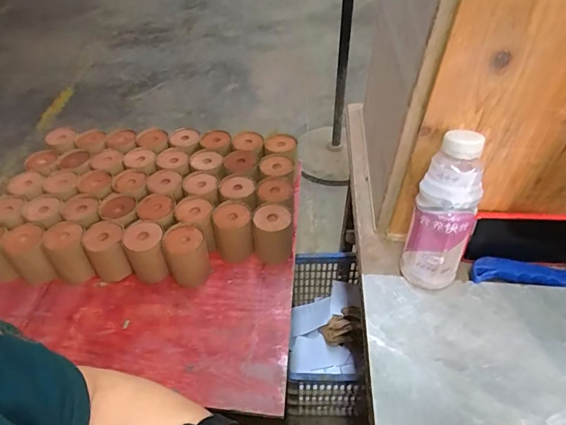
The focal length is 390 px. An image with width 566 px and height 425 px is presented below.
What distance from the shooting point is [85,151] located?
0.987m

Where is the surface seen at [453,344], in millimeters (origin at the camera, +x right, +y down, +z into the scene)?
(196, 152, 473)

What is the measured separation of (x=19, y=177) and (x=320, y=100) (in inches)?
63.79

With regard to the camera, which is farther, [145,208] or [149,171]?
[149,171]

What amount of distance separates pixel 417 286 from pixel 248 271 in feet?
1.349

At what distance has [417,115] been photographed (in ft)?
1.498

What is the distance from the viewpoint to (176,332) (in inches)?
29.52

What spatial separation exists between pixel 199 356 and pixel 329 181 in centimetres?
110.0

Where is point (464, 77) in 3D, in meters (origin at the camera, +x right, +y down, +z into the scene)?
(0.182, -0.137, 0.415)

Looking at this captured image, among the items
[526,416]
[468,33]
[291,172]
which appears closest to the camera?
[468,33]

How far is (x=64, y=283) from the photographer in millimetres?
814

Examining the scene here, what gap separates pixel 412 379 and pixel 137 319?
1.779ft

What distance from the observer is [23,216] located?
0.822 metres

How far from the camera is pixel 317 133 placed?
1916 mm

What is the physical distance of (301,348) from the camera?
114.5 centimetres

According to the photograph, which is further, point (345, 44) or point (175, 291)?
point (345, 44)

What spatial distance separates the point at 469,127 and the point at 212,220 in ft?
1.664

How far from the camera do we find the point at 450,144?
439 mm

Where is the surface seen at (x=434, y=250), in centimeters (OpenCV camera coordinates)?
(18.0, 4.6, 48.8)

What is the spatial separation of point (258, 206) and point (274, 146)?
22.2 centimetres

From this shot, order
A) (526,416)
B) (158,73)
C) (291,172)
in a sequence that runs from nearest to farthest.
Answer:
1. (526,416)
2. (291,172)
3. (158,73)

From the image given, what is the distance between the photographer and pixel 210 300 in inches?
31.37

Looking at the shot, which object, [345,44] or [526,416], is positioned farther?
[345,44]
